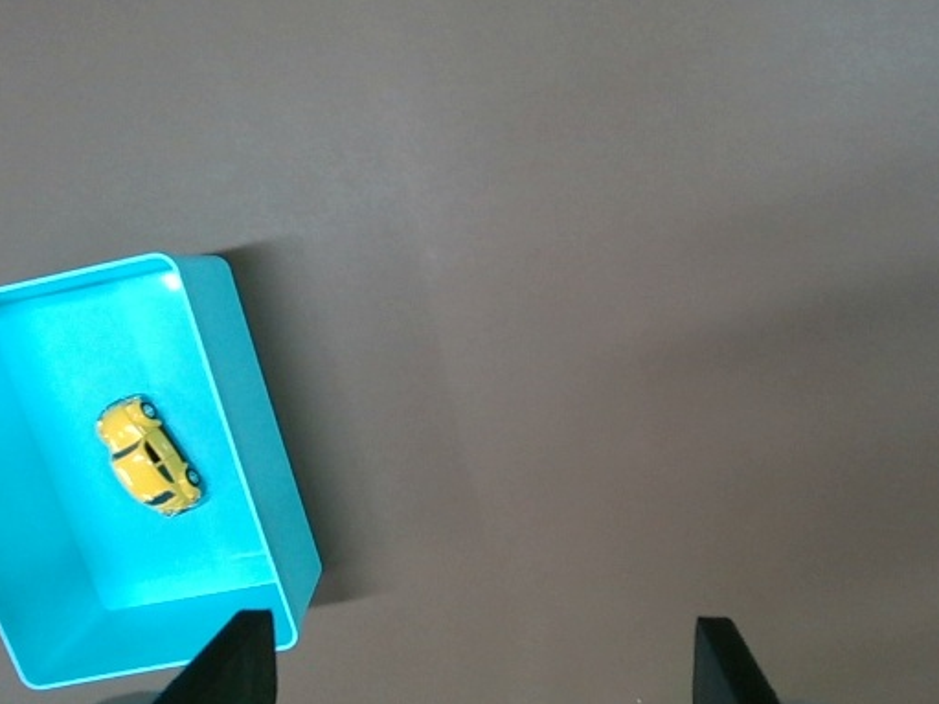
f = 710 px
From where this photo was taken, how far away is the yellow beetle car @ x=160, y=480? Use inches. 24.1 inches
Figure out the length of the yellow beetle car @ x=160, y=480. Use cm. 10.8 centimetres
